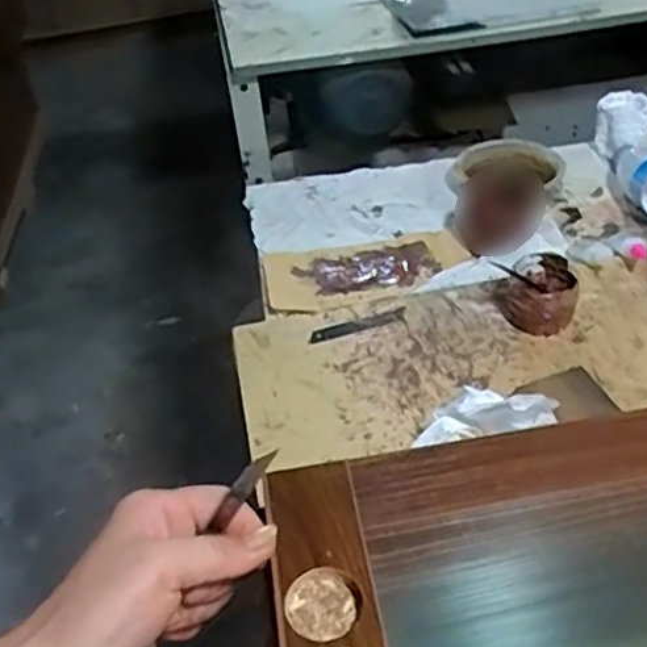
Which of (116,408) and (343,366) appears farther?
(116,408)

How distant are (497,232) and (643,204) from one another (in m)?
0.17

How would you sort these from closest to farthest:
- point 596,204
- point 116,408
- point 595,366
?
point 595,366, point 596,204, point 116,408

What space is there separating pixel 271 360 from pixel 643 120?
1.907 feet

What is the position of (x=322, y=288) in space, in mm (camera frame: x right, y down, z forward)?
(0, -38, 839)

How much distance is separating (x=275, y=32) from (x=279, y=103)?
339 millimetres

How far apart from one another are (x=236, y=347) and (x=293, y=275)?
5.32 inches

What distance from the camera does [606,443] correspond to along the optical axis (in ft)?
1.33

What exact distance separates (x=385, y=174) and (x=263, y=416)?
17.40 inches

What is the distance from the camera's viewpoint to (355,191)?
0.99m

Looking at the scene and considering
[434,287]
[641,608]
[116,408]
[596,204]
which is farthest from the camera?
[116,408]

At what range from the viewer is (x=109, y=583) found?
0.33 metres

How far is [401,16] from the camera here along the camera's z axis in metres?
1.38

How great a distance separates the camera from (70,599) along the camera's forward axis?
1.091ft

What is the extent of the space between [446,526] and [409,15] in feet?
3.91

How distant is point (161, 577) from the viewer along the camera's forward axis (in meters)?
0.33

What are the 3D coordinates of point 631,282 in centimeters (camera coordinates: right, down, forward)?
(31.4, -4.2, 78.0)

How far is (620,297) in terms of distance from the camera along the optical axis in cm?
76.5

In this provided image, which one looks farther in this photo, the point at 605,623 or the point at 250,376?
the point at 250,376

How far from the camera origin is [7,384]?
1.96 meters

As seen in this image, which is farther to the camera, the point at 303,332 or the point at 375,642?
the point at 303,332

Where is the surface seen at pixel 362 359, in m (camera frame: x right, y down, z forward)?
(0.037, 0.034, 0.734)

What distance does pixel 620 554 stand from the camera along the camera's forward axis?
0.41 m
